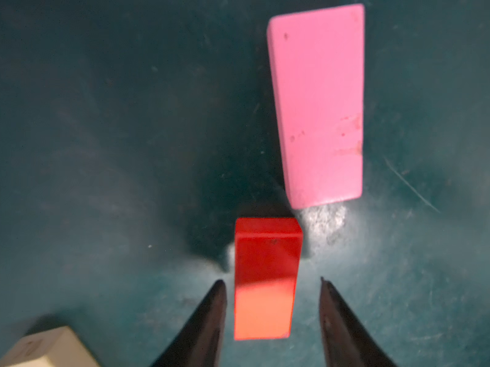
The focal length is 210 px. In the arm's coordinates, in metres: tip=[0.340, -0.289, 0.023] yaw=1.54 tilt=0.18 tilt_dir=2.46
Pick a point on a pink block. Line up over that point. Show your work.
Pink block: at (318, 105)
Where the gripper would land: (273, 295)
Gap right in the picture ≈ 0.013 m
Gap up in the picture ≈ 0.078 m
Picture right, in the arm's axes = (cos(yaw), sin(yaw)) = (cos(1.54), sin(1.54)) = (0.031, 1.000)
Picture up, in the arm's axes = (-sin(yaw), cos(yaw)) = (-1.000, 0.031)
Move = gap right × picture right + gap up × picture up = 0.013 × (0.031, 1.000) + 0.078 × (-1.000, 0.031) = (-0.078, 0.015) m
Goal = tip + move = (0.340, -0.289) + (-0.078, 0.015) = (0.262, -0.274) m
Distance to move = √((-0.078)² + 0.015²) = 0.079 m
Lined up to begin with (within 0.02 m)? 0.079 ≥ 0.02, so no
